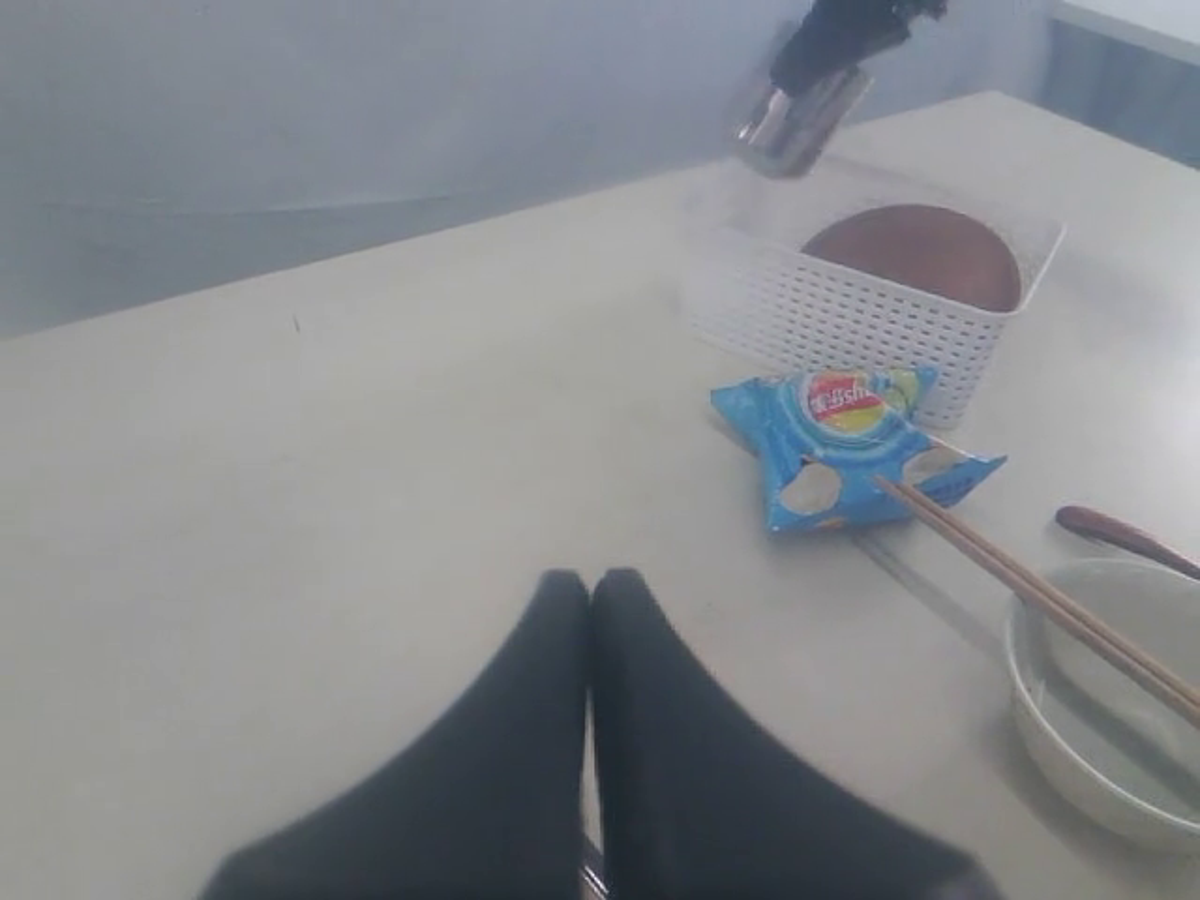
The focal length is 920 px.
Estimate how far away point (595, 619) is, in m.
0.099
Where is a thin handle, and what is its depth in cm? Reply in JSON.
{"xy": [1080, 520], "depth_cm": 51.9}
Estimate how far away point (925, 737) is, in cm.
41.2
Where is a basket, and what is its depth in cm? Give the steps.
Pixel: (780, 308)
Edge pixels: (690, 232), (1003, 327)
Apparent span = sqrt((1003 - 690)^2 + (327 - 232)^2) = 327 px
Real span: about 19.0 cm
Depth = focal length * real span / apparent span = 920 * 19.0 / 327 = 53.5 cm
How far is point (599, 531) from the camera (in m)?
0.493
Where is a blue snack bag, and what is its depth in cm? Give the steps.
Pixel: (831, 430)
Edge pixels: (850, 372), (869, 521)
Apparent span = sqrt((869 - 850)^2 + (521 - 372)^2) = 150 px
Real span: about 7.9 cm
Depth = focal length * real span / apparent span = 920 * 7.9 / 150 = 48.5 cm
